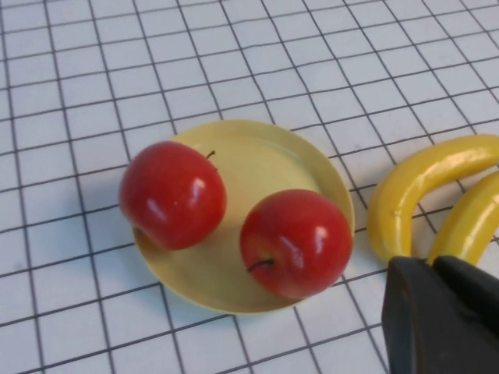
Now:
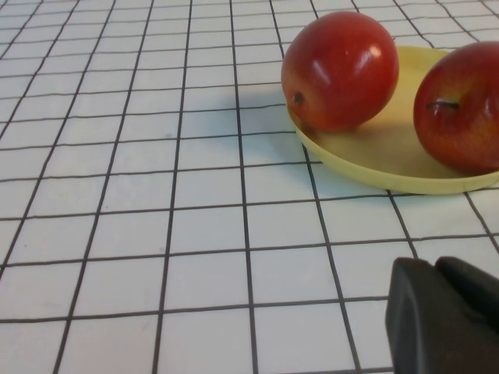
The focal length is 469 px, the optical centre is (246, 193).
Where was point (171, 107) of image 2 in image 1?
[12, 221]
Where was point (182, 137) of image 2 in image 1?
[33, 266]
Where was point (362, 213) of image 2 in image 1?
[211, 340]
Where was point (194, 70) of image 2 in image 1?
[27, 155]
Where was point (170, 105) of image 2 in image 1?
[11, 218]
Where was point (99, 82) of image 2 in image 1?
out of view
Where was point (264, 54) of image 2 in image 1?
[101, 119]
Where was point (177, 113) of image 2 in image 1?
[21, 229]
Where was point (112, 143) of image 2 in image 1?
out of view
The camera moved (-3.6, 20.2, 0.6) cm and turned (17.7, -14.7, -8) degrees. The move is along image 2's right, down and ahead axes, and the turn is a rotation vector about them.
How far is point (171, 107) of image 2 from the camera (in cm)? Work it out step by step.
Match in image 1: (12, 221)
Lens distortion: small
Corrected for the turn = (12, 221) rotated by (-17.7, 14.7, 8) degrees = (128, 340)
Disparity in y = 340 − 107 = 233 px
Pixels from centre = 340 − 193 = 147 px
Depth = (focal length × move down − pixels from centre × move ahead) ÷ disparity = (469 × 20.2 − 147 × 0.6) ÷ 233 = (9473.8 − 88.2) ÷ 233 = 9385.6 ÷ 233 = 40.3 cm
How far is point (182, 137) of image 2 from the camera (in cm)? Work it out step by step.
Match in image 1: (33, 266)
Lens distortion: small
Corrected for the turn = (33, 266) rotated by (-17.7, 14.7, 8) degrees = (136, 390)
Disparity in y = 390 − 137 = 253 px
Pixels from centre = 390 − 193 = 197 px
Depth = (focal length × move down − pixels from centre × move ahead) ÷ disparity = (469 × 20.2 − 197 × 0.6) ÷ 253 = (9473.8 − 118.2) ÷ 253 = 9355.6 ÷ 253 = 37.0 cm
